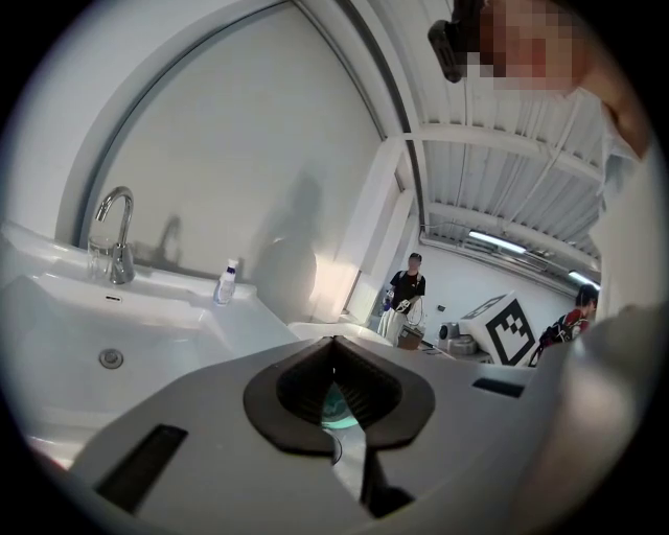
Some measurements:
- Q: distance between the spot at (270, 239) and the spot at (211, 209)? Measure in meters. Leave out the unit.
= 0.331
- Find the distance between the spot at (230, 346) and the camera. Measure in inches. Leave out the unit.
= 12.7
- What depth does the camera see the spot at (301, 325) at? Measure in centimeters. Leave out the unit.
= 95.1
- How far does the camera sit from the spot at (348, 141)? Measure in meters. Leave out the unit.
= 1.007
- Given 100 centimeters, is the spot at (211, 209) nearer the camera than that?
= Yes.
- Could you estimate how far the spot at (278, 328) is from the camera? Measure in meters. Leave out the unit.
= 0.481
